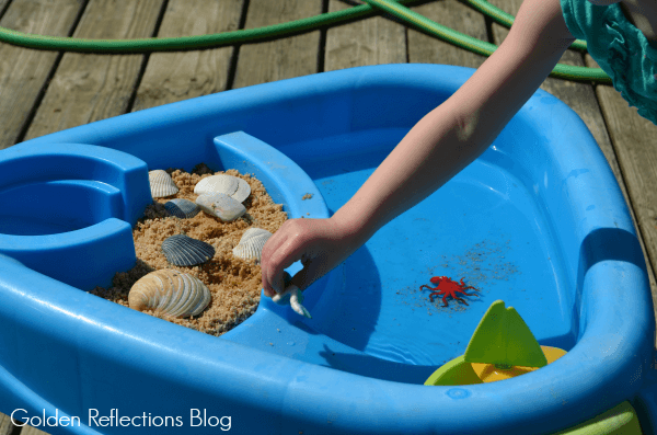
**Question:** What's the physical length of the seashell near x=170, y=294? Reply in plain English.
**Answer:** It's 0.074 m long.

**Question:** how far away is the red toy octopus near x=448, y=289 from the seashell near x=170, y=294
Reply in plain English.
**Answer:** Best guess: 0.280 m.

**Question:** How long does the red toy octopus measure from end to end? Reply in plain English.
**Answer:** Around 0.059 m, longest side.

